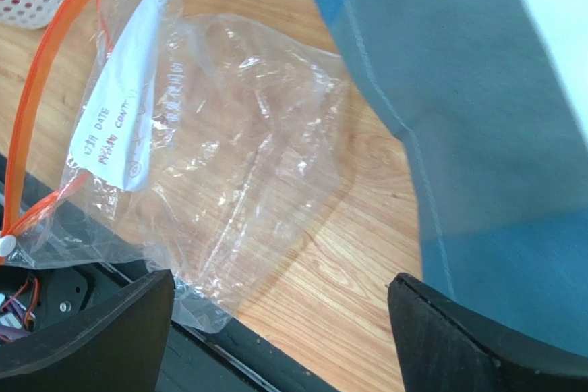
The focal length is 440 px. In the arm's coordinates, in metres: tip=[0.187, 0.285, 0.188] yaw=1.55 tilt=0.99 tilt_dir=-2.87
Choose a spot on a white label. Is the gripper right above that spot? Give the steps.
White label: pixel (110, 145)
Where the gripper would land: (380, 265)
Error right in the image ≈ -0.130 m
Error up in the image ≈ 0.073 m
Image right, in the arm's axes = (cos(yaw), sin(yaw)) = (cos(1.55), sin(1.55)) = (0.021, 1.000)
Image up, in the arm's axes = (-sin(yaw), cos(yaw)) = (-1.000, 0.021)
Move = error right * image right + error up * image up = -0.130 * (0.021, 1.000) + 0.073 * (-1.000, 0.021) = (-0.076, -0.128) m
Goal = tip + move = (0.187, 0.285) + (-0.076, -0.128) = (0.111, 0.157) m
Length of the move = sqrt((-0.076)^2 + (-0.128)^2) = 0.149 m
Lined up (within 0.02 m)? 0.149 >= 0.02, so no
